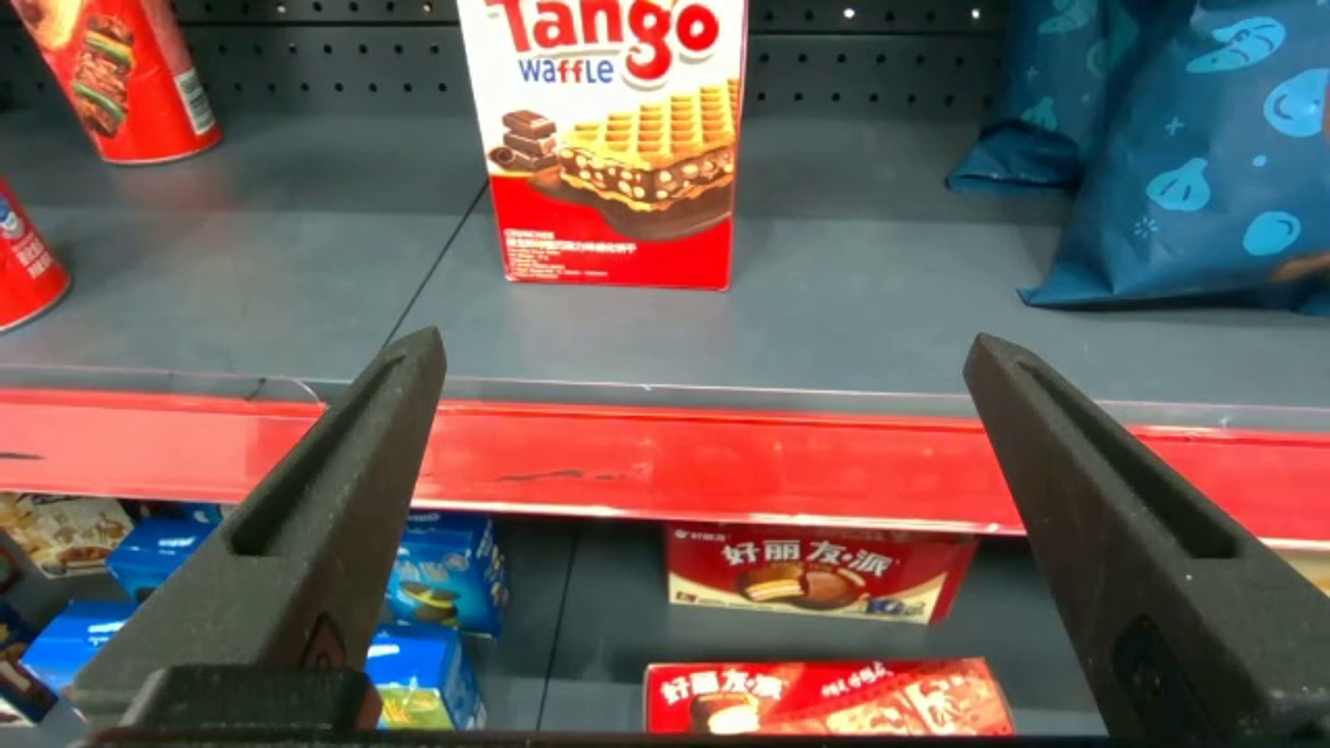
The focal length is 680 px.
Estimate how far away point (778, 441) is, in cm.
24.0
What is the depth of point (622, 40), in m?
0.248
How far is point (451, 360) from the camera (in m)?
0.263
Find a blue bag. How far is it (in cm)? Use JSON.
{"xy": [1198, 229], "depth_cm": 24.4}
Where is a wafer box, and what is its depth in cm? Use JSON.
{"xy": [607, 75], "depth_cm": 25.6}
